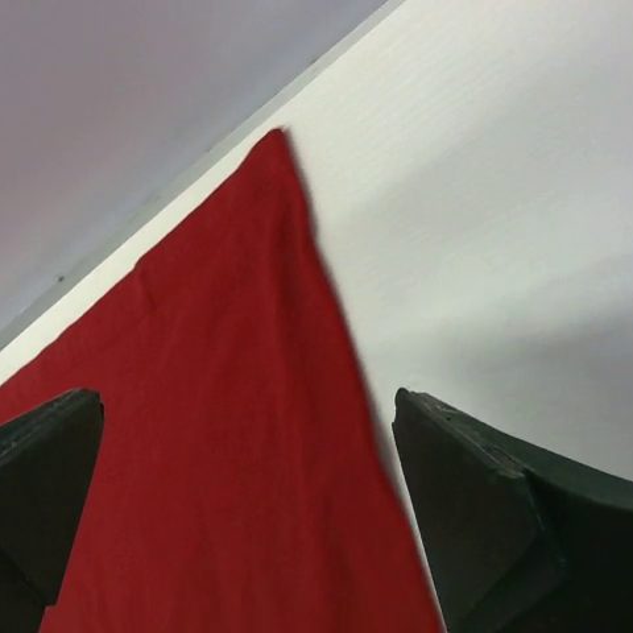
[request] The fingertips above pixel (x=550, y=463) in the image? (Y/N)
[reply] Y
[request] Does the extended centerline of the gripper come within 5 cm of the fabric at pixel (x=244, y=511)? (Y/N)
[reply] N
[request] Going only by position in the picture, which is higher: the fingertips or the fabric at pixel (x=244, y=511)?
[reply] the fingertips
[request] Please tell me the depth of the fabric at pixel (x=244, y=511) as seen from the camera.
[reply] 25.3 cm
